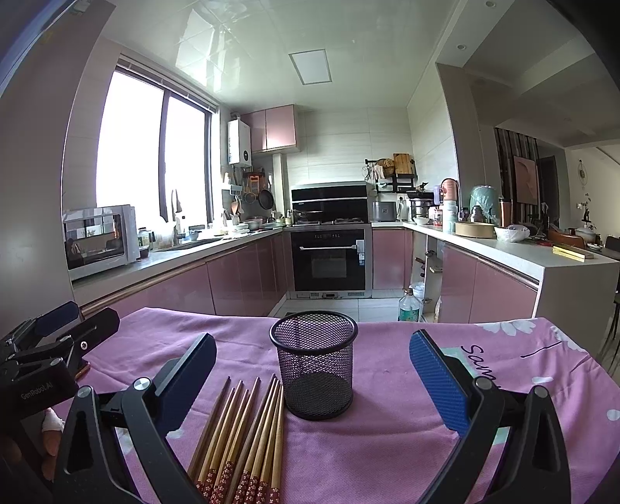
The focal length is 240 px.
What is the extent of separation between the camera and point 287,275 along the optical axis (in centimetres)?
256.3

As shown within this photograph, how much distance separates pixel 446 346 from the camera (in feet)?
1.038

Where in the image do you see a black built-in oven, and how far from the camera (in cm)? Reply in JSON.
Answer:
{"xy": [329, 256], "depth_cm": 244.9}

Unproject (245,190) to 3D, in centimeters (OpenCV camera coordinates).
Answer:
(-78.2, -91.4, 264.0)

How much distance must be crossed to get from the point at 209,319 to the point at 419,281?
1.924m

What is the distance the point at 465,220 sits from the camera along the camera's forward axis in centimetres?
136.9

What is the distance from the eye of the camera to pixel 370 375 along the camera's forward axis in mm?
285

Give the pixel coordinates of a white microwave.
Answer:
[101,240]

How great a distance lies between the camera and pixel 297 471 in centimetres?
15.2

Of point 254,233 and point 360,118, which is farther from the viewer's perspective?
point 360,118

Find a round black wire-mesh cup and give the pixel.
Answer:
(315, 368)

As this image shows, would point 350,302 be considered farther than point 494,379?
Yes

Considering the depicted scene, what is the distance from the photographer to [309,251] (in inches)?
97.18

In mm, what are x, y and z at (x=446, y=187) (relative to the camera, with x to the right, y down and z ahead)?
(1009, -601, 1493)

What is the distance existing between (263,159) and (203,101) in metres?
1.174

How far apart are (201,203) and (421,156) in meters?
2.429

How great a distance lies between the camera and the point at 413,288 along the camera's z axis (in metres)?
1.861

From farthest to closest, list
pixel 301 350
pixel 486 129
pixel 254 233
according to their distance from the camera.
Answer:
pixel 486 129 → pixel 254 233 → pixel 301 350

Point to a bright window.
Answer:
(151, 163)

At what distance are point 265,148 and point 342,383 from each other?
2862 mm

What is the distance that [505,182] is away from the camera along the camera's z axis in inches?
95.41
